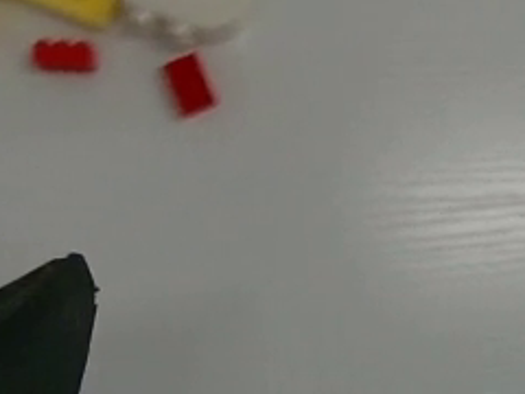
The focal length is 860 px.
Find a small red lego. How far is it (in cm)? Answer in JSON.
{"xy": [184, 73], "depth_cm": 36.3}
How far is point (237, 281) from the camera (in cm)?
36.1
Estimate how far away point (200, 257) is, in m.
0.360
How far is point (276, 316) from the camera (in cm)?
36.1
